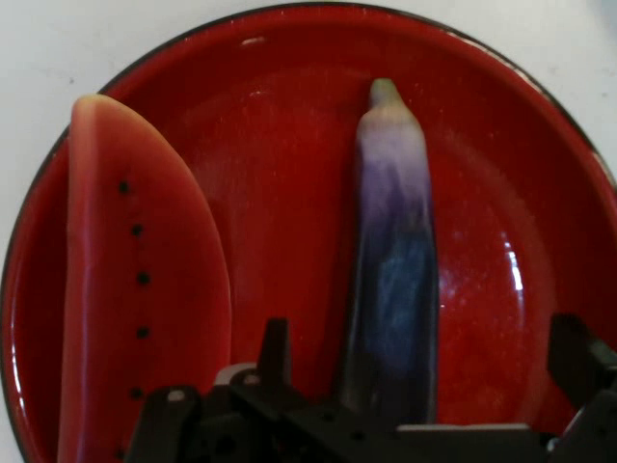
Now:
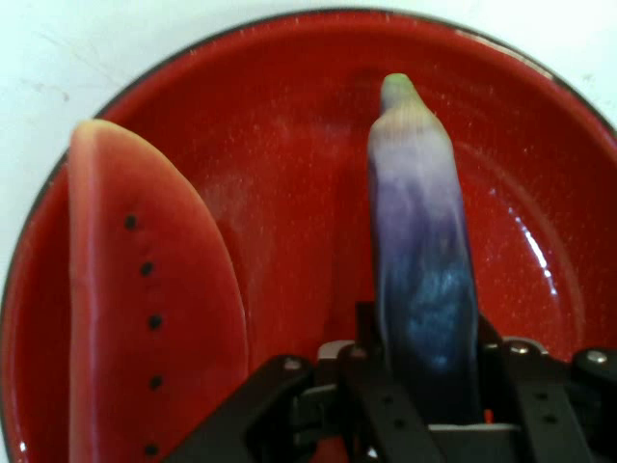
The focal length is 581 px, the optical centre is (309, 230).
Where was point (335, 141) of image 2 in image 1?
[319, 125]
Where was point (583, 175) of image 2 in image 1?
[544, 158]
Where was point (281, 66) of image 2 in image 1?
[268, 53]
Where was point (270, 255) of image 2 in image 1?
[255, 229]
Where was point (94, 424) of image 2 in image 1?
[86, 363]
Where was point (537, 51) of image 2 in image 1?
[509, 45]
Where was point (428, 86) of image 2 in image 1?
[404, 75]
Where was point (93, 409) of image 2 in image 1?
[85, 349]
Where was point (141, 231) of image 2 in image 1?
[133, 195]
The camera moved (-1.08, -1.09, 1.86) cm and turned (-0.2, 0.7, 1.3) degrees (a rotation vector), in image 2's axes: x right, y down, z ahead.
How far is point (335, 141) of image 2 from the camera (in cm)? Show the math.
Same point in image 1: (319, 125)
Lens distortion: small
Without the rotation = (319, 125) rotated by (0.2, -0.7, -1.3) degrees = (309, 123)
Disparity in x = 309 − 335 = -26 px
Pixels from centre = 309 − 309 = 0 px
Depth = (focal length × move right − pixels from centre × move ahead) ÷ disparity = (581 × (-1.08) − 0 × 1.86) ÷ (-26) = (-627.48 − 0) ÷ (-26) = -627.48 ÷ (-26) = 24.1 cm
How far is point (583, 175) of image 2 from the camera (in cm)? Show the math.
Same point in image 1: (544, 158)
Lens distortion: small
Without the rotation = (544, 158) rotated by (0.2, -0.7, -1.3) degrees = (534, 151)
Disparity in x = 534 − 583 = -49 px
Pixels from centre = 534 − 309 = 225 px
Depth = (focal length × move right − pixels from centre × move ahead) ÷ disparity = (581 × (-1.08) − 225 × 1.86) ÷ (-49) = (-627.48 − 418.5) ÷ (-49) = -1045.98 ÷ (-49) = 21.3 cm
